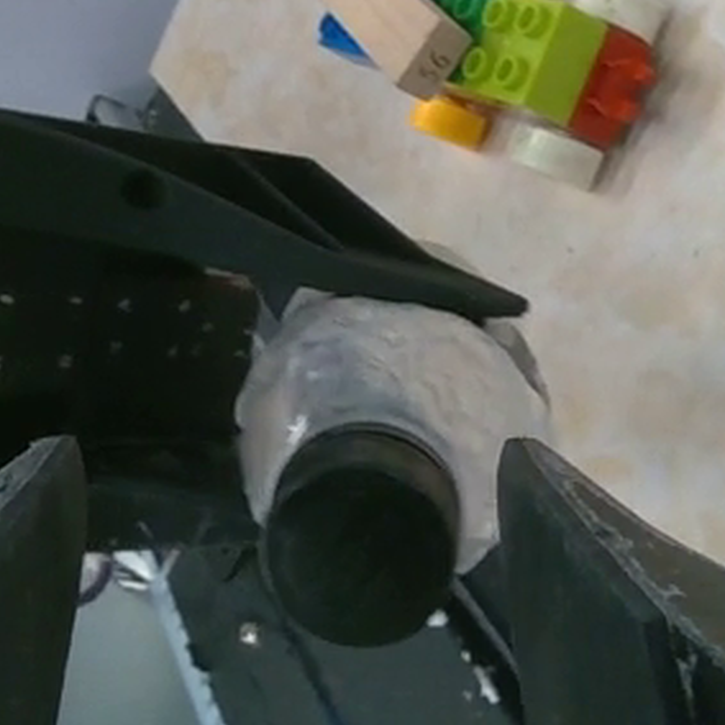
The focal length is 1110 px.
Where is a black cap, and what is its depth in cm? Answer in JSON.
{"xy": [365, 511], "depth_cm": 15.9}
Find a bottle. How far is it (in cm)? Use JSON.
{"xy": [393, 390], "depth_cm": 18.7}
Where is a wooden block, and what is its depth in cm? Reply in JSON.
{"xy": [408, 37], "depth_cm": 33.9}
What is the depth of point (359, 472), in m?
0.159
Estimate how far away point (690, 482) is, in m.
0.295
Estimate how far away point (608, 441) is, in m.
0.322
